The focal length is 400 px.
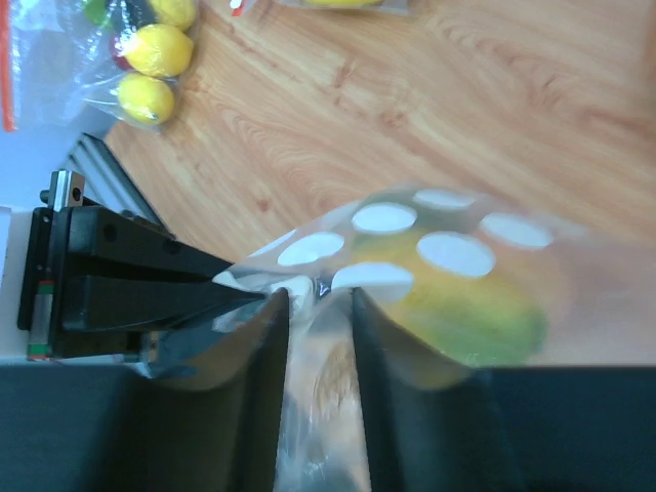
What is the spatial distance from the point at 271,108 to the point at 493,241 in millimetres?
299

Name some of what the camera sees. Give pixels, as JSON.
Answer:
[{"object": "bag", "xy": [431, 241]}, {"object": "yellow-green mango", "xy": [461, 302]}]

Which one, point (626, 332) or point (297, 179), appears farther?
point (297, 179)

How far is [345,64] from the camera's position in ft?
1.434

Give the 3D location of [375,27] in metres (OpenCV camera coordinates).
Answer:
(0.056, -0.235, 0.427)

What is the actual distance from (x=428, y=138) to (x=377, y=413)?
34.0 cm

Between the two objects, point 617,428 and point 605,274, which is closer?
point 617,428

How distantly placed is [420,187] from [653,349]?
8.25 inches

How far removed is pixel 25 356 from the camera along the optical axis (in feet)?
0.491

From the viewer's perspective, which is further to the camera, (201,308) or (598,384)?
(201,308)

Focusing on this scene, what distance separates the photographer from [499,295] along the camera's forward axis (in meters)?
0.319

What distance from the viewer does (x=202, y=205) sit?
1.642ft

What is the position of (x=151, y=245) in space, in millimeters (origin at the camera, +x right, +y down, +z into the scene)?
(-80, 1, 183)

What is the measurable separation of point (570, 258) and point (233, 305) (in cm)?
25.3

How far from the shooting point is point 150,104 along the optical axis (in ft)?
1.696

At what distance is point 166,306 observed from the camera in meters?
0.185

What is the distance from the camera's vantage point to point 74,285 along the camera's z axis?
153mm

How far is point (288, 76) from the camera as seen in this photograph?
47.4cm
